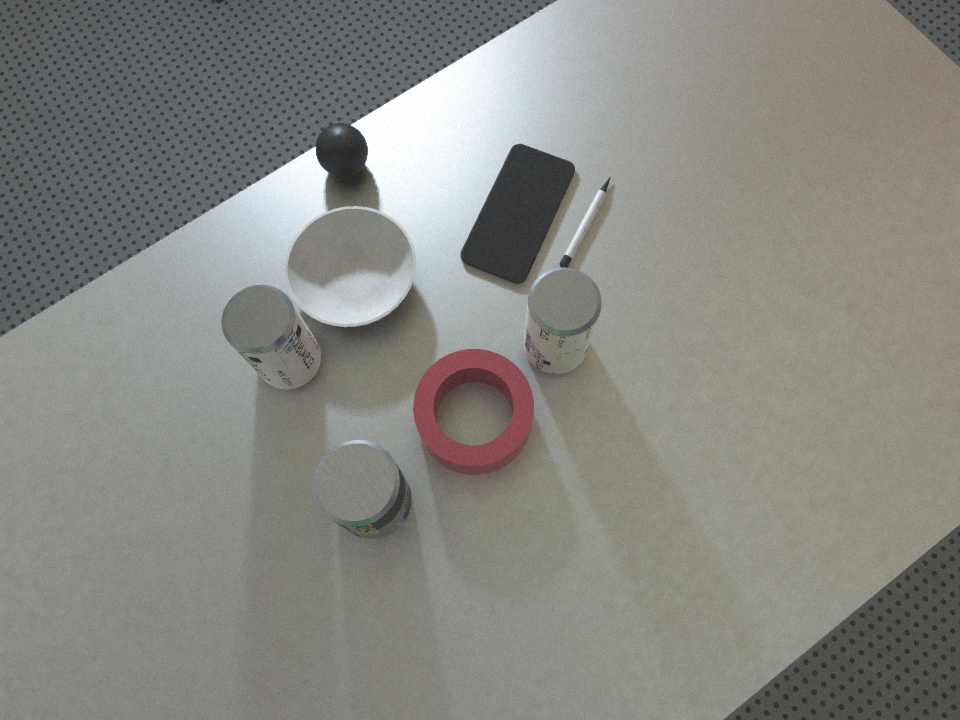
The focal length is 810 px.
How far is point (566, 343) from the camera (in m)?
0.73
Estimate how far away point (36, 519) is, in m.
0.79
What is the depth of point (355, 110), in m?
1.97
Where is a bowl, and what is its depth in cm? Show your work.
Pixel: (350, 266)
Edge pixels: (285, 266), (415, 266)
Apparent span = 415 - 285 = 130 px
True span ≈ 13.3 cm
Depth = focal length · true span / apparent span = 810 · 13.3 / 130 = 82.9 cm
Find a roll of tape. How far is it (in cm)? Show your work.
Pixel: (461, 374)
Edge pixels: (473, 349), (473, 474)
Apparent span = 474 - 349 = 125 px
True span ≈ 12.0 cm
Depth = focal length · true span / apparent span = 810 · 12.0 / 125 = 77.8 cm
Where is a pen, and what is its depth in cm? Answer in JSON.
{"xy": [584, 226], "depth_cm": 86.4}
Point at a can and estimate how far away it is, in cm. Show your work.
Pixel: (560, 319)
Edge pixels: (527, 309), (593, 331)
Apparent span = √((593 - 527)² + (331 - 309)²) = 70 px
True span ≈ 6.1 cm
Depth = focal length · true span / apparent span = 810 · 6.1 / 70 = 70.6 cm
